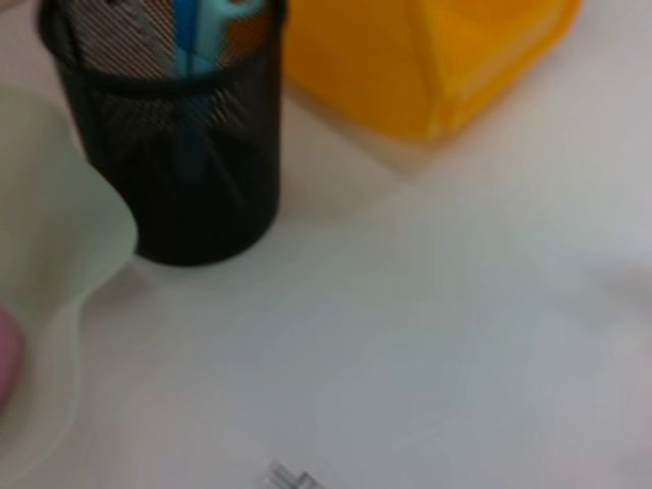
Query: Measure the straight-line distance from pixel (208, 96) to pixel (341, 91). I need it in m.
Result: 0.124 metres
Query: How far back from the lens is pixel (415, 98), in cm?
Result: 28.9 centimetres
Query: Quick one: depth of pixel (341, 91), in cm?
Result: 32.5 centimetres
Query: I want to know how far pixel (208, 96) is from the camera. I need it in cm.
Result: 21.5 centimetres
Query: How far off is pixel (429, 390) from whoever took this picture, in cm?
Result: 25.7 centimetres
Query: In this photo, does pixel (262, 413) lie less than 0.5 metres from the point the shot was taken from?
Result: yep
